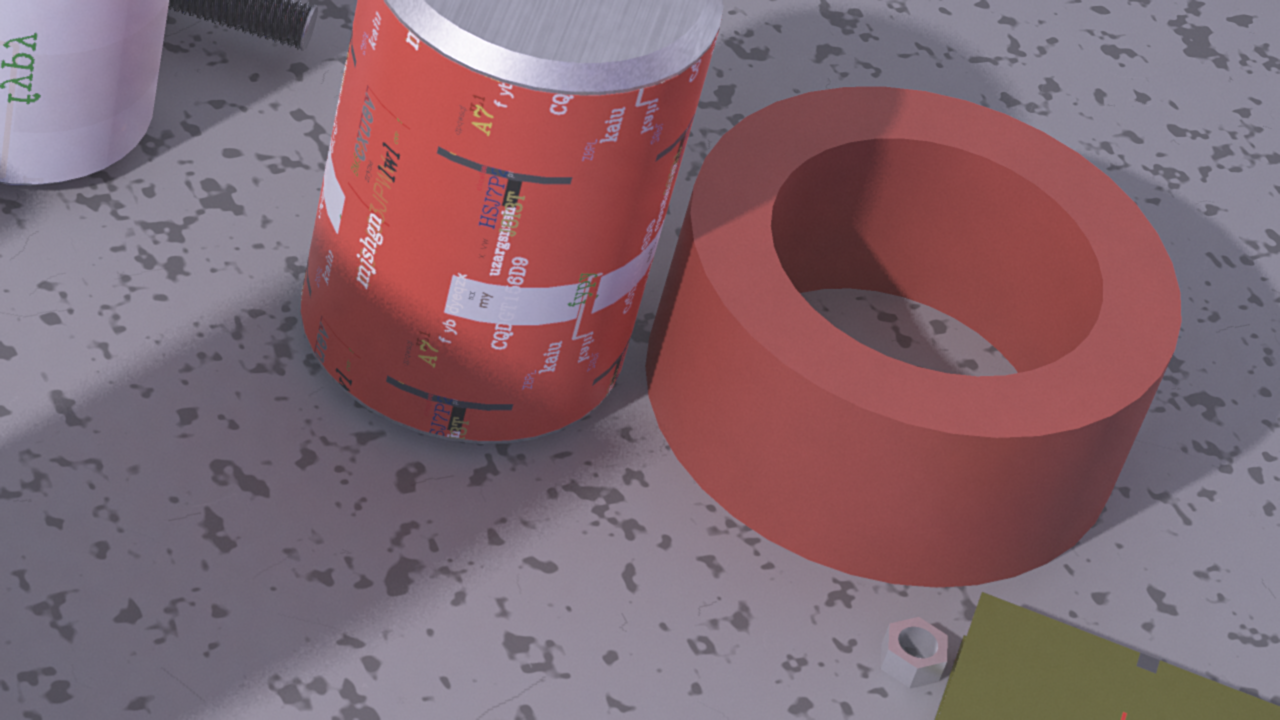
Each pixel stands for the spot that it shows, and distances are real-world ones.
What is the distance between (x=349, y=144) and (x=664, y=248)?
0.385ft

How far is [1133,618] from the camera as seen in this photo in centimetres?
75.4

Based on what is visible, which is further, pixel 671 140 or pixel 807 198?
pixel 807 198

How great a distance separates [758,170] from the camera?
2.494 ft

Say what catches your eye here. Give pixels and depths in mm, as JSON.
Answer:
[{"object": "nut", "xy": [920, 641], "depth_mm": 731}, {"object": "can", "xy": [498, 204], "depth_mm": 695}]

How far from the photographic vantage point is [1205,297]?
837 millimetres

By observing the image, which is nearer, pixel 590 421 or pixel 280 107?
pixel 590 421

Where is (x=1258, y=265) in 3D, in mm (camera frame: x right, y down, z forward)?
(154, -24, 850)

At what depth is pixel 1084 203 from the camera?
776mm

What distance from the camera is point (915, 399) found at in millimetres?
718

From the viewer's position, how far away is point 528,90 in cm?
67.4

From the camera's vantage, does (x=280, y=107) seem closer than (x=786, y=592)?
No

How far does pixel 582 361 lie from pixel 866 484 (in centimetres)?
6.7

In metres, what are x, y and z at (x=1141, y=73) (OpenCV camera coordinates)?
(0.132, -0.075, 0.896)

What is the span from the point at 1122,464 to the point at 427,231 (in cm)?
17.1

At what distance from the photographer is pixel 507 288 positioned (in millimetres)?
711

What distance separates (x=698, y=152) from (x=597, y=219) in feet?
0.45

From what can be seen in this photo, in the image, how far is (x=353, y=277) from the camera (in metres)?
0.73
